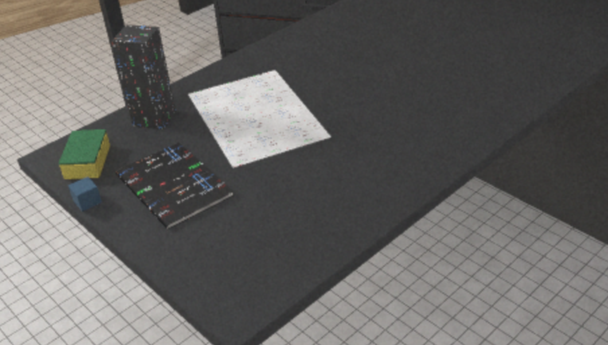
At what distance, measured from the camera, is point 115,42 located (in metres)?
1.377

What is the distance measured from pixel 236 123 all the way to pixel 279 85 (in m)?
0.165

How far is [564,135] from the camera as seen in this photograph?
7.171 ft

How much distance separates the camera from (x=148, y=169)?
137.0 centimetres

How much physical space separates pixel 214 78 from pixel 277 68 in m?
0.149

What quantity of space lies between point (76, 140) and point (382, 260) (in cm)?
116.0

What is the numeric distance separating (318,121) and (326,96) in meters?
0.098

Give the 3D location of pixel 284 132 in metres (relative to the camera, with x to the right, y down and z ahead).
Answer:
(-0.040, -0.081, 1.456)

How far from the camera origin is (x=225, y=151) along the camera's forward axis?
1417mm

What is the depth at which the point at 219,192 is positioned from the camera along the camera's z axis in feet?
4.283

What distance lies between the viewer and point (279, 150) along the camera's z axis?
1411 mm

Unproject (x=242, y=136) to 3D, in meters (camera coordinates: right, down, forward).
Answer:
(-0.125, -0.073, 1.453)

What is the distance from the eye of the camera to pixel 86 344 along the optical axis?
2069 mm

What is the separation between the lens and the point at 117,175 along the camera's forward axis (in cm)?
137.3

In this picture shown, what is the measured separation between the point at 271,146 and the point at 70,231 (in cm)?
129.3

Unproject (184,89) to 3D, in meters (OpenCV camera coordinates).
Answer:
(-0.268, -0.187, 1.607)

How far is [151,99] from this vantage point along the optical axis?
1445 millimetres
